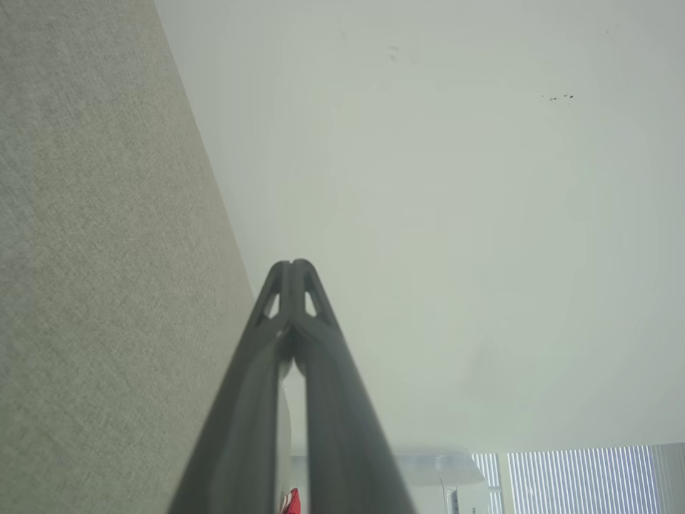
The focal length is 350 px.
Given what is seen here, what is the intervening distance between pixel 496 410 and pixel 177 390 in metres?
1.088

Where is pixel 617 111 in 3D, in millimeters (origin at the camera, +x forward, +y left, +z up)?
(590, -449, 239)

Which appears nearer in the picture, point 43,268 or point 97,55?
point 43,268

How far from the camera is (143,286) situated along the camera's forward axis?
0.231 metres

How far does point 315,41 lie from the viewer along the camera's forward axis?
1.634ft

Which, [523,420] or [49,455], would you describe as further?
[523,420]

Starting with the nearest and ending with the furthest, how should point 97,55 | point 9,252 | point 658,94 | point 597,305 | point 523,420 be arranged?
point 9,252, point 97,55, point 658,94, point 597,305, point 523,420

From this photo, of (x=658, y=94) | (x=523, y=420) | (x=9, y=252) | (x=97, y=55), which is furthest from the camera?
(x=523, y=420)

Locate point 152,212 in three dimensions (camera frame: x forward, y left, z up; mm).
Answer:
(250, 143, 34)

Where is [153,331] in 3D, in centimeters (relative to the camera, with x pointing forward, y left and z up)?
(23.6, 13.4, -5.3)

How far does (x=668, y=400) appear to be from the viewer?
39.26 inches

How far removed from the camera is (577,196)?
683 millimetres

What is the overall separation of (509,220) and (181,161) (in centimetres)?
61.5

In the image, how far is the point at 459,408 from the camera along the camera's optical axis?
1.091 meters

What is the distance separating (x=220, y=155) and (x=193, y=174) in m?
0.279

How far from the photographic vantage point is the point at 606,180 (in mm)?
667

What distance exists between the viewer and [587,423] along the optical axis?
3.484ft

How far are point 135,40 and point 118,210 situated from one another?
0.493ft

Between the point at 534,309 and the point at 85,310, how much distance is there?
2.949ft

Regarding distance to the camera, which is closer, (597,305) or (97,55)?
(97,55)

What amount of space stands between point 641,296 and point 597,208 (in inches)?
12.54

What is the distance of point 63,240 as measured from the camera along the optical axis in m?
0.165

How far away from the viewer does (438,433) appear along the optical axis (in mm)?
1174
